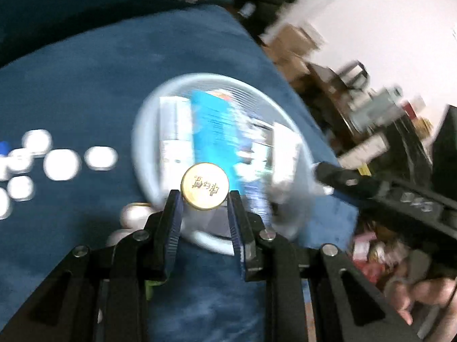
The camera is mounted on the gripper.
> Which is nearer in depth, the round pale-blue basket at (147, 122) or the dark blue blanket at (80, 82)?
I'd say the round pale-blue basket.
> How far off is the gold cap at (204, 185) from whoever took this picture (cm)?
Somewhere near 12.3 centimeters.
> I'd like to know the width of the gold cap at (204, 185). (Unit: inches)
1.2 inches
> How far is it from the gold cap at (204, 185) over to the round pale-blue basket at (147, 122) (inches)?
It's about 5.0 inches.
